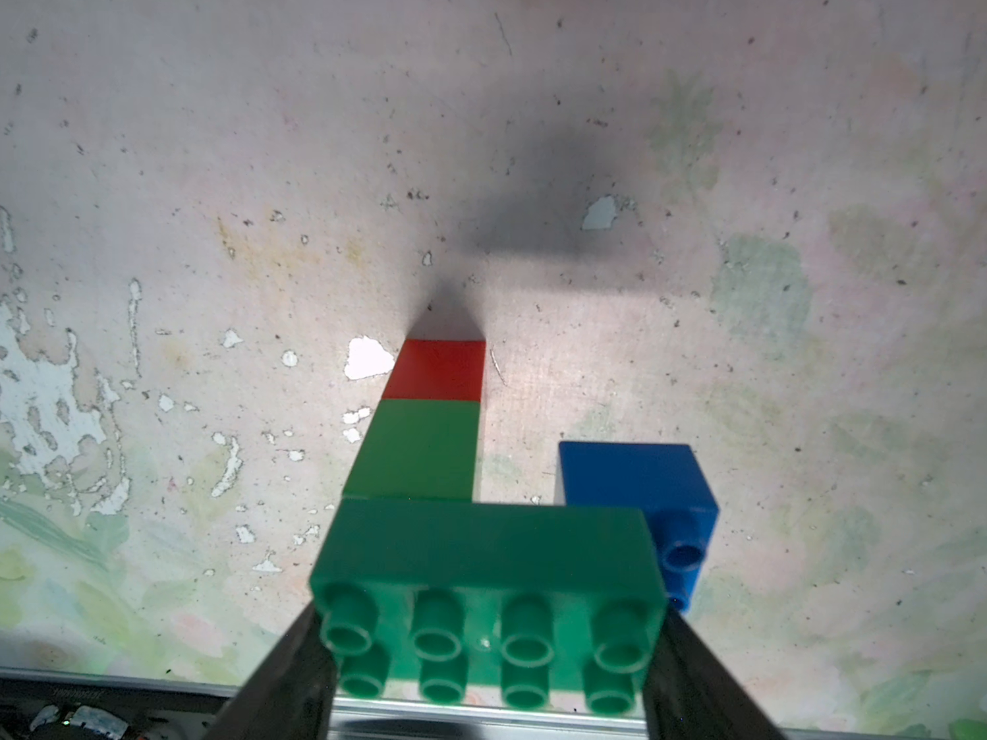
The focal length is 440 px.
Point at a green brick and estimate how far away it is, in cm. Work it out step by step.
Position in the image: (415, 458)
Opposite edges: (360, 447), (476, 451)
Size in pixels = √((476 − 360)² + (451 − 447)²) = 116 px
Real size ≈ 3.2 cm
Depth = focal length × real size / size in pixels = 440 × 3.2 / 116 = 12.1 cm
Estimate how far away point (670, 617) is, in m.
0.083
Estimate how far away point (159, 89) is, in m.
0.138
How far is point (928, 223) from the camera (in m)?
0.145
